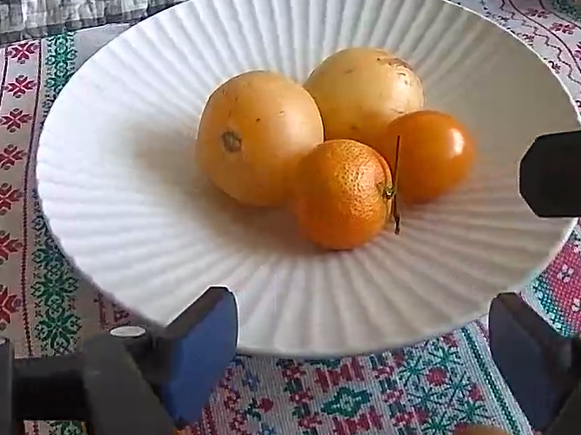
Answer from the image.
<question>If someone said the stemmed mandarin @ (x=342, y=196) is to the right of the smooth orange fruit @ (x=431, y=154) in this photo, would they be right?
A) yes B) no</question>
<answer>B</answer>
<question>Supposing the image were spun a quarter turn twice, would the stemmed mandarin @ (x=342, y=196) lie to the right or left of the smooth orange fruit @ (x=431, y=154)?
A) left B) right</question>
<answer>B</answer>
